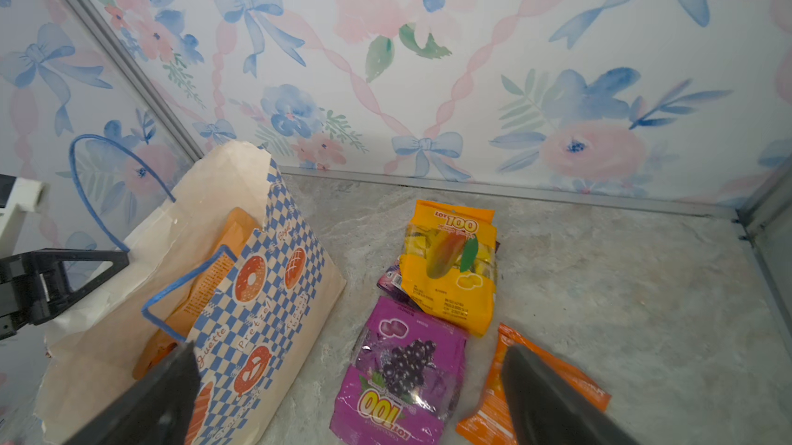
### From the camera's view, if the gripper moved a little leftward, would the space between it and the purple snack packet at column 401, row 387 get smaller or larger?
larger

### If y grows downward from the top of the photo, does the mango gummy packet at column 447, row 259 have a bigger y than the orange packet at column 488, row 428?
no

### A caption banner slides in from one edge of the photo. From which edge, top or bottom, must it come to cover the mango gummy packet at column 447, row 259 before the orange packet at column 488, row 428?
top

